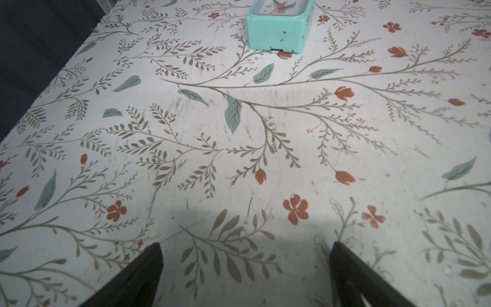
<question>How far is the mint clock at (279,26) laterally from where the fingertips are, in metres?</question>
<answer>0.032 m right.</answer>
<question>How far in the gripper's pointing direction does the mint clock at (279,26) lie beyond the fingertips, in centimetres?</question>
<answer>I'd say 13.5 cm.</answer>
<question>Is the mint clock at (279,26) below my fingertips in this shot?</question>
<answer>No.</answer>
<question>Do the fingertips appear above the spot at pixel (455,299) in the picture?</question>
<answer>Yes.</answer>
